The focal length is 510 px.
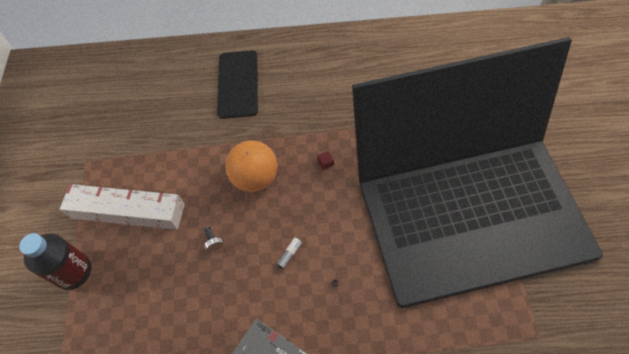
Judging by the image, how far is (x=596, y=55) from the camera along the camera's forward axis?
3.086ft

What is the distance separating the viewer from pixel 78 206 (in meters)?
0.803

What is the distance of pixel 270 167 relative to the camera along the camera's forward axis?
79.6cm

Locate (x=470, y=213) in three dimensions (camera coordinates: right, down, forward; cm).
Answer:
(24.1, 5.6, 79.0)

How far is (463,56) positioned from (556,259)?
1.350ft

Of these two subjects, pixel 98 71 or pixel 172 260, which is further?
pixel 98 71

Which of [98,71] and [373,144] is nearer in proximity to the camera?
[373,144]

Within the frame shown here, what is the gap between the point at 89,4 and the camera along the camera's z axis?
6.682ft

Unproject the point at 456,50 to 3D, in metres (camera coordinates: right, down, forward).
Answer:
(0.268, -0.239, 0.963)

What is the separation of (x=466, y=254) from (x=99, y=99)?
0.713m

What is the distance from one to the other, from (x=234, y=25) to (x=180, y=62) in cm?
101.7

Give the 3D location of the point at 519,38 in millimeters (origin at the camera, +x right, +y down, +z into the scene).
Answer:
(389, -263, 969)

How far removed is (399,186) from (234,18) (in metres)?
1.373

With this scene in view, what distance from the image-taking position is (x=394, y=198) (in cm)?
80.8

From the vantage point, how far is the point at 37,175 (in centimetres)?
88.0

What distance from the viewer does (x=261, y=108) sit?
36.35 inches

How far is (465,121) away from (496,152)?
10.4 centimetres

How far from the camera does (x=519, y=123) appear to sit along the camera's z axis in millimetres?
804

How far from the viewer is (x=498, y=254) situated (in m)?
0.757

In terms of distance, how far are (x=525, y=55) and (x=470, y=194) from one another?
224 millimetres

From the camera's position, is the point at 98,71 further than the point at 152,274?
Yes
